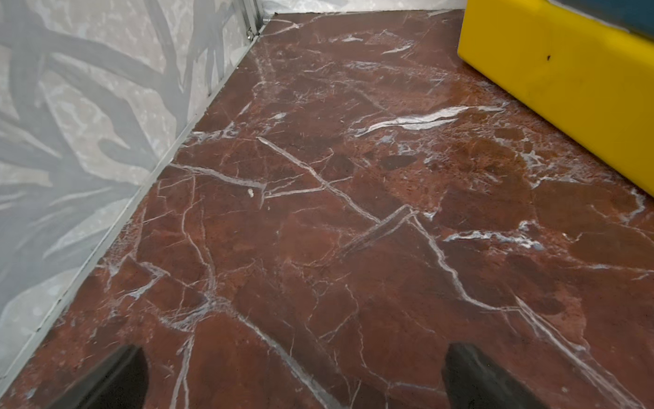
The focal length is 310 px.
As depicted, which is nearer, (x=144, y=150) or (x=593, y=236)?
(x=593, y=236)

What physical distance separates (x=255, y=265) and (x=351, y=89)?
19.5cm

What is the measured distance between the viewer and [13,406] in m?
0.184

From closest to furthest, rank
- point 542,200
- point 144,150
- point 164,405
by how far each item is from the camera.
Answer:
point 164,405 → point 542,200 → point 144,150

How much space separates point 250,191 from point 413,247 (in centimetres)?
13.3

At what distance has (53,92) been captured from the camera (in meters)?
0.239

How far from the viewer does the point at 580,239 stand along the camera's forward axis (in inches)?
8.36

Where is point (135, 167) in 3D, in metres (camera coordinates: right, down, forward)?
(-0.219, -0.039, 0.333)

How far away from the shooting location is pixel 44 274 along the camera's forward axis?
260mm

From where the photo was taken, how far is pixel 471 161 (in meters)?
0.254

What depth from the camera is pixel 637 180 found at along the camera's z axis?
0.220 m

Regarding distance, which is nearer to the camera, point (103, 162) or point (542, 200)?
point (542, 200)

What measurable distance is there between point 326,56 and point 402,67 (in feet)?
0.288

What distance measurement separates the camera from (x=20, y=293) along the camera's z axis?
0.802ft

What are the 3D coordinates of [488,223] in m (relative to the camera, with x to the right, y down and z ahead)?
(0.106, 0.011, 0.224)

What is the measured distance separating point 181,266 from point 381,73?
0.846ft

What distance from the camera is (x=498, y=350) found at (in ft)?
0.601

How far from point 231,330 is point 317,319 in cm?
5.5

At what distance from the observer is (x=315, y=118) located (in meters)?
0.301

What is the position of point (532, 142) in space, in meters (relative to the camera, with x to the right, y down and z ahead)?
(0.156, -0.046, 0.257)

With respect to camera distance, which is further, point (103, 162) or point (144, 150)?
point (144, 150)

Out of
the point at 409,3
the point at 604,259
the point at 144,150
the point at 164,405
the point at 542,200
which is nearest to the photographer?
the point at 164,405

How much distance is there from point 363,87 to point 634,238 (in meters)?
0.224
